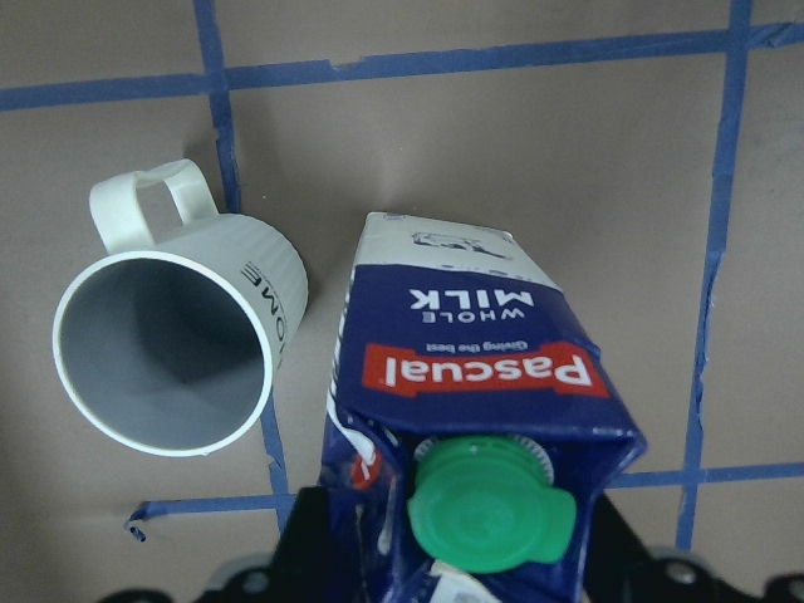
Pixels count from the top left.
**Question:** From this vantage point, how far off is the cup @ <173, 329>? No need to be exact.
**Answer:** The distance from the camera to the cup @ <173, 329> comes out to 295 mm.

**Question:** What left-right and up-down translation of the end effector aligns it with the cup @ <173, 329>, leaving depth alone? No need to be exact.
**Answer:** The end effector points straight at the cup @ <173, 329> after shifting 129 mm to the left and 28 mm up.

